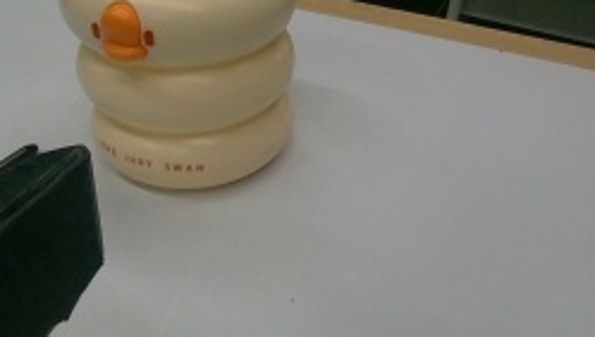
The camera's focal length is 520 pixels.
> From where this photo was taken, how far away is the cup at pixel (178, 56), in cm?
20.1 centimetres.
> Please tell me the depth of the spot at pixel (56, 316) as seen from the camera. (Unit: cm)
7.5 centimetres.
> How much distance separates the camera from the spot at pixel (261, 108), in cm?
23.6 centimetres.
> Please tell me the depth of the spot at pixel (474, 84) as seen from the camera. (Unit: cm)
34.0 centimetres.
> Which object, the spot at pixel (362, 87) or the spot at pixel (548, 15), has more distance to the camera?
The spot at pixel (548, 15).
> distance camera the spot at pixel (577, 89)
(Unit: cm)
33.9 centimetres.
> how far away is the spot at pixel (82, 175) from the camera in this shot
(Unit: cm)
8.0 centimetres.
